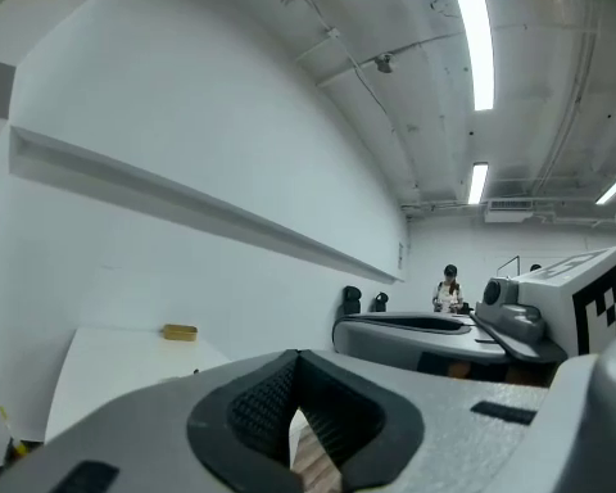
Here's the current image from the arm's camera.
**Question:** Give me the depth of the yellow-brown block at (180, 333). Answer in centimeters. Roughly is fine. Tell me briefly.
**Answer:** The depth of the yellow-brown block at (180, 333) is 78 centimeters.

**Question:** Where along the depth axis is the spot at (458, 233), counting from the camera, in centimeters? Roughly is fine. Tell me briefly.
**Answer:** Seen from the camera, the spot at (458, 233) lies at a depth of 391 centimeters.

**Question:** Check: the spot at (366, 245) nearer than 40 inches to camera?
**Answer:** no

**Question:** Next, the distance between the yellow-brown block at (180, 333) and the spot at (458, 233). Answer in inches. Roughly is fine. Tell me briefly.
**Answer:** Straight-line distance, the yellow-brown block at (180, 333) to the spot at (458, 233): 206 inches.

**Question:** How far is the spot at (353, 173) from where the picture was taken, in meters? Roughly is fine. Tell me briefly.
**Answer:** From the viewpoint of this photo, the spot at (353, 173) is 2.24 meters away.

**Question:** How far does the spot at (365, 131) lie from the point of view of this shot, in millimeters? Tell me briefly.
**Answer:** From the lens, the spot at (365, 131) is about 2391 millimeters away.

